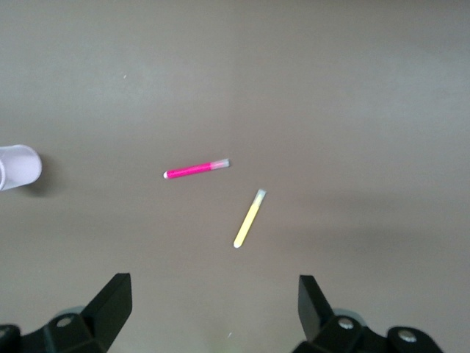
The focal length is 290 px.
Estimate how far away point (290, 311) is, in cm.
63.0
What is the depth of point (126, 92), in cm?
55.6
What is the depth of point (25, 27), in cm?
54.0
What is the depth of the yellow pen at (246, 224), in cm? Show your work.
True size ≈ 13.6 cm
Edge pixels: (235, 248), (263, 190)
Size in the image = √((263 − 235)² + (248 − 190)²) = 64 px
Depth = focal length × true size / size in the image = 290 × 13.6 / 64 = 61.6 cm
